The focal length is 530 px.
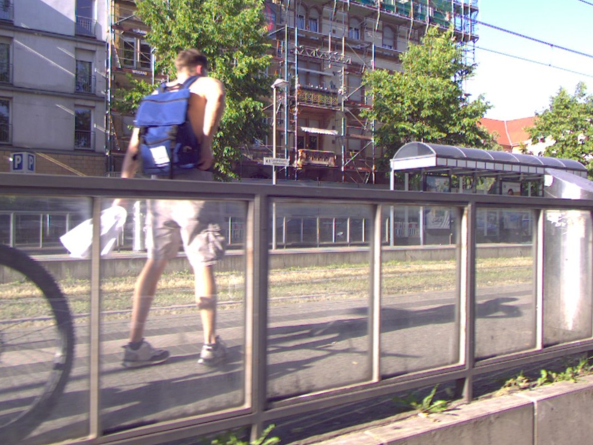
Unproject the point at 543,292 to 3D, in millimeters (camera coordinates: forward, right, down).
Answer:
(3407, 1495, 405)

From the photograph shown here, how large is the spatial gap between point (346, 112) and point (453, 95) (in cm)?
771

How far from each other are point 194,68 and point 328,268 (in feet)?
27.1

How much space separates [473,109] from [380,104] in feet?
17.4

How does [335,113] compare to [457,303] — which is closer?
[457,303]

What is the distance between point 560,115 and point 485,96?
13132mm

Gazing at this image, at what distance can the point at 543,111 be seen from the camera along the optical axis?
41.5 meters

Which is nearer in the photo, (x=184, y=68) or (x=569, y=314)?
(x=184, y=68)

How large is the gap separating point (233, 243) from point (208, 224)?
3.27 ft

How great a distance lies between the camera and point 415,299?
503cm

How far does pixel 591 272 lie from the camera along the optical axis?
335 cm

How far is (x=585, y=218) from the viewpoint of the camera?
328 cm

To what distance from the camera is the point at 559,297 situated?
12.4ft

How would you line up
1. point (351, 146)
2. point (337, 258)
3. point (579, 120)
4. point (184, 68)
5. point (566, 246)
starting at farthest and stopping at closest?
point (579, 120) > point (351, 146) > point (337, 258) > point (566, 246) > point (184, 68)

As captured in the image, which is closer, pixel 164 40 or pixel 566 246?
pixel 164 40

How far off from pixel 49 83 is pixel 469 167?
1946cm

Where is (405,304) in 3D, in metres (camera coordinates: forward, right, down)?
(4.73, 0.94, 0.68)

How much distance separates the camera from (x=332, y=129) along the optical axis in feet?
110

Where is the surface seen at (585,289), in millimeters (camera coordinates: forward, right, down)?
(3304, 1683, 374)

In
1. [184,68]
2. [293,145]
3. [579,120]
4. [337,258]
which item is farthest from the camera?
[579,120]

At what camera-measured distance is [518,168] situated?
22.1m

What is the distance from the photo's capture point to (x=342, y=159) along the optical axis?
35473 mm

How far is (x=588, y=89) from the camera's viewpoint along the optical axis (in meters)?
41.4
